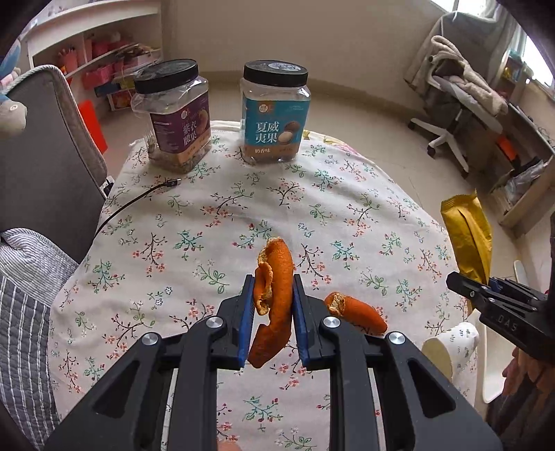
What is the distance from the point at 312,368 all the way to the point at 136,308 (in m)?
0.219

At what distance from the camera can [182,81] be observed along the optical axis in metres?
0.201

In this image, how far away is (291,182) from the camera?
1.036 feet

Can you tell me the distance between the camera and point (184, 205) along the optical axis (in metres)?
0.275

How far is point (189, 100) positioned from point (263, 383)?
0.346 meters

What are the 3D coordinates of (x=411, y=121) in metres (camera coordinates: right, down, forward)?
(0.998, -0.777, 1.159)

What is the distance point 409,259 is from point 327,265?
138mm

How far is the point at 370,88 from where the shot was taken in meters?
1.172

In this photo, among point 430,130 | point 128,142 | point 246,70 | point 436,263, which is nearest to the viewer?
point 246,70

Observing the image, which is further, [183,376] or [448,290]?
[448,290]

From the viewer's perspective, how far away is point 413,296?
239 mm

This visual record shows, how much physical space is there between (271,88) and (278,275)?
0.245 metres

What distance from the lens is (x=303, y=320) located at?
0.080m

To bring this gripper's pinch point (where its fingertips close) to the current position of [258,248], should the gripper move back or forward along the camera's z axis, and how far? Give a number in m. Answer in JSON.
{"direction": "forward", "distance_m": 0.128}

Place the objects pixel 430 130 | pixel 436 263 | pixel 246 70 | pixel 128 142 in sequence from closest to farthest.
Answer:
pixel 246 70
pixel 436 263
pixel 128 142
pixel 430 130

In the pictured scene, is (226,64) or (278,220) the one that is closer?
(278,220)

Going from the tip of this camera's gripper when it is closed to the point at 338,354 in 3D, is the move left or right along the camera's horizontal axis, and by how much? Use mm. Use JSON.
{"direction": "right", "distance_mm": 22}

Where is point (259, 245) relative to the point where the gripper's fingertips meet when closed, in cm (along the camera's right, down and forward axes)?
(-1.6, -1.6, 13.1)

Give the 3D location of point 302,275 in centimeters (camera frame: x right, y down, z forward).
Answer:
(3.4, 5.4, 24.5)

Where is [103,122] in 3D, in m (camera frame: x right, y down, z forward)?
(-1.095, -0.694, 0.920)

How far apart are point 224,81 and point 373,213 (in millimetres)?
1458

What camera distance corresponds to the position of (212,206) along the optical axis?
0.915ft

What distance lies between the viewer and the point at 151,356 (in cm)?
5.4

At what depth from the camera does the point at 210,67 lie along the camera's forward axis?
1117 millimetres

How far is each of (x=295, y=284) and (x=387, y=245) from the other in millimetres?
235

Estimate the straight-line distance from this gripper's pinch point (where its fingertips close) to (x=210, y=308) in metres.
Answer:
0.115

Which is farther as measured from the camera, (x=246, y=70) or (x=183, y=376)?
(x=246, y=70)
